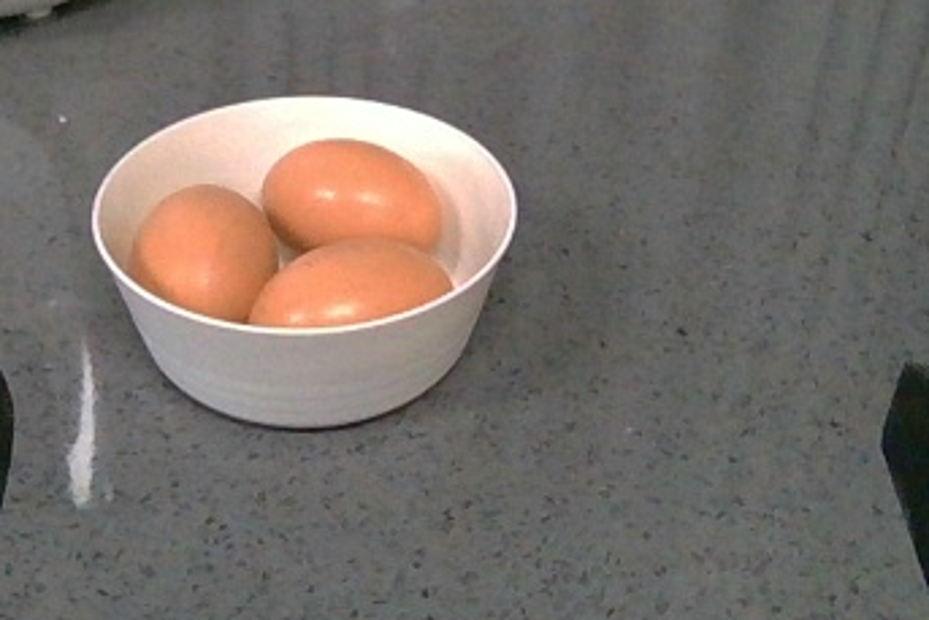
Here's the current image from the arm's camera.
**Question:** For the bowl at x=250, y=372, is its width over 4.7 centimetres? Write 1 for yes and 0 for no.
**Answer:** 1

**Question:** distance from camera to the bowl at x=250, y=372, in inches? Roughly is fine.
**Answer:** 11 inches

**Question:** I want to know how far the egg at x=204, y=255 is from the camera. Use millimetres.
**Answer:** 292 millimetres

